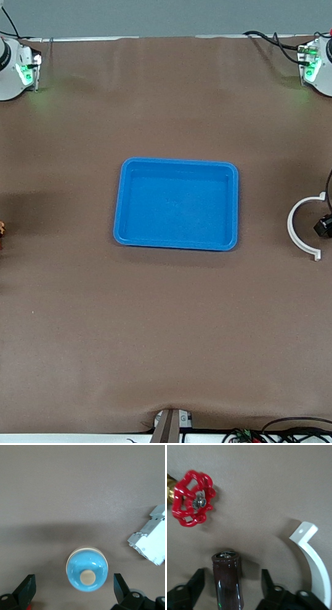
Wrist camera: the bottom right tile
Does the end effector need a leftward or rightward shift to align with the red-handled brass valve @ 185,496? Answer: Left.
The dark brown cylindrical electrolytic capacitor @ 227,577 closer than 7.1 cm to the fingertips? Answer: Yep.
